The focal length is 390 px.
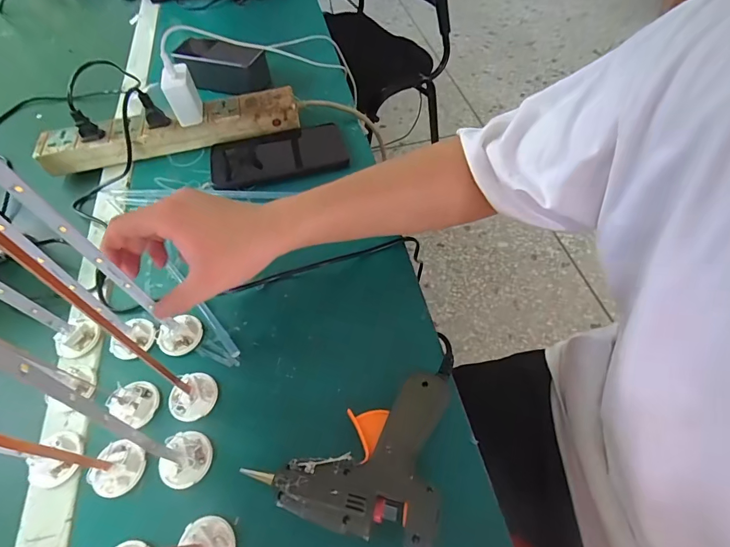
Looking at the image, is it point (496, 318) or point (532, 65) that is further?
point (532, 65)

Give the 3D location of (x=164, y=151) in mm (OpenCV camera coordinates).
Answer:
(-258, -157, 496)

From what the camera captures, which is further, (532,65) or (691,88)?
(532,65)

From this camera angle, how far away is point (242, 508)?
0.282 m

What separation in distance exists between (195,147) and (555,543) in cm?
69.5

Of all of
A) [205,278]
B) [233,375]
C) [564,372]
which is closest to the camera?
[205,278]

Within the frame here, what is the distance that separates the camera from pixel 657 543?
0.316 metres

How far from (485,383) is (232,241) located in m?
0.415

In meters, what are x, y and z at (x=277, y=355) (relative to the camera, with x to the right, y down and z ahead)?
(-0.077, 0.072, 0.346)

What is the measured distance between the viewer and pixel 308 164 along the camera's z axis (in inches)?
21.20

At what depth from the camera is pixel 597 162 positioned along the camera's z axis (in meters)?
0.258

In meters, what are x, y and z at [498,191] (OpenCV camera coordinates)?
(0.112, -0.070, 0.332)

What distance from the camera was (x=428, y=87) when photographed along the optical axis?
45.61 inches

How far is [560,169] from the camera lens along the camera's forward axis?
28.4cm

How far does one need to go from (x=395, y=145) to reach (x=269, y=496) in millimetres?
1523

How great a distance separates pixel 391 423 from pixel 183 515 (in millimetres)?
162

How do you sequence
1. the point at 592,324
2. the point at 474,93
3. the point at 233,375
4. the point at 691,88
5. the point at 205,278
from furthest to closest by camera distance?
the point at 474,93, the point at 592,324, the point at 233,375, the point at 205,278, the point at 691,88

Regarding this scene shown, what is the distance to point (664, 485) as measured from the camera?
30.6 centimetres

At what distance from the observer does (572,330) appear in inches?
45.53

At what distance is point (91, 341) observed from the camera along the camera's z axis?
0.358m

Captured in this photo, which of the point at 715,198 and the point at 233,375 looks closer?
the point at 715,198

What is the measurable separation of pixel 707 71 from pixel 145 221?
1.110 feet

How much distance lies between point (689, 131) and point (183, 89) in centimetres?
46.7
